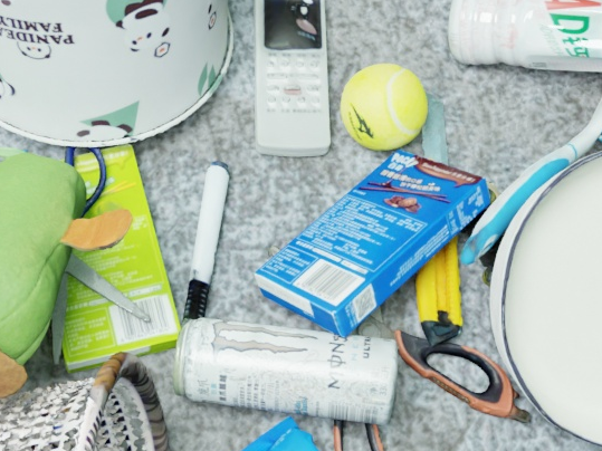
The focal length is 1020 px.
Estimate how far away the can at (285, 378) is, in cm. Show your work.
Opposite edges: (174, 356), (395, 385)
True size ≈ 15.1 cm
Size in the image = √((395 - 174)² + (385 - 356)²) = 223 px
Distance = focal length × true size / size in the image = 1020 × 15.1 / 223 = 69.1 cm
